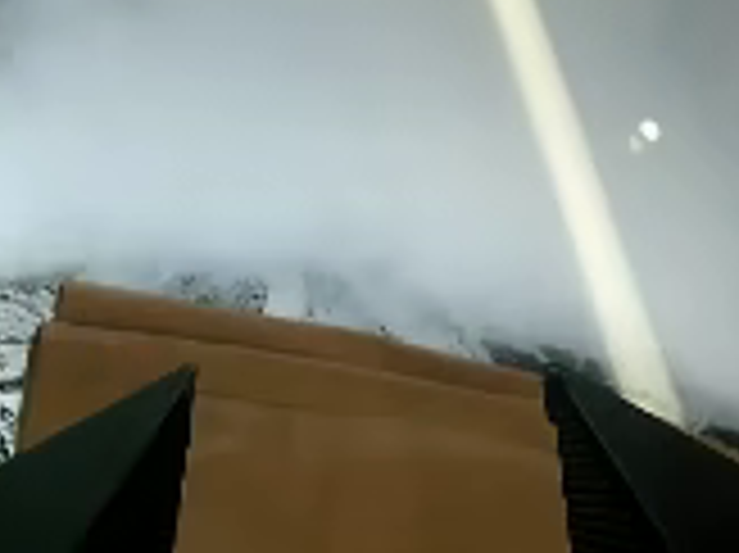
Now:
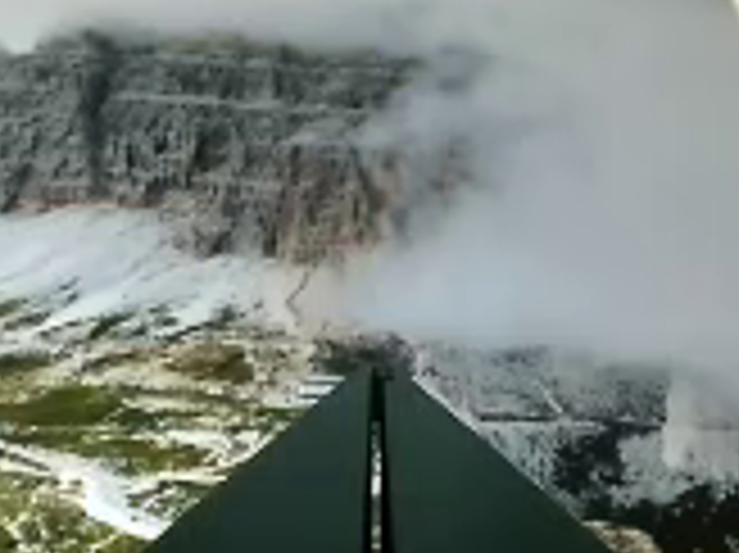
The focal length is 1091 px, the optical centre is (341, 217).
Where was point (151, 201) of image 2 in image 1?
out of view
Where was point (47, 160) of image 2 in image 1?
out of view
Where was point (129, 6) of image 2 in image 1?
out of view
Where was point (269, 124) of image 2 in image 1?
out of view
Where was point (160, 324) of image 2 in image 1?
out of view
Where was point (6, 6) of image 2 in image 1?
out of view
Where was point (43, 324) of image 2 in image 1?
out of view
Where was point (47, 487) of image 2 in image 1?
out of view
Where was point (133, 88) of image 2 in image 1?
out of view
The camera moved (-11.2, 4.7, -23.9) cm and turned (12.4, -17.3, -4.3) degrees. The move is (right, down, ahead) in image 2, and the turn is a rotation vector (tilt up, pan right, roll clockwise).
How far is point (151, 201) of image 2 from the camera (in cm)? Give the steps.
Match in image 1: out of view, so can't triangulate
Depth by eye ≈ 77.6 cm
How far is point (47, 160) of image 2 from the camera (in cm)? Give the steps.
Match in image 1: out of view, so can't triangulate
Depth by eye ≈ 78.3 cm
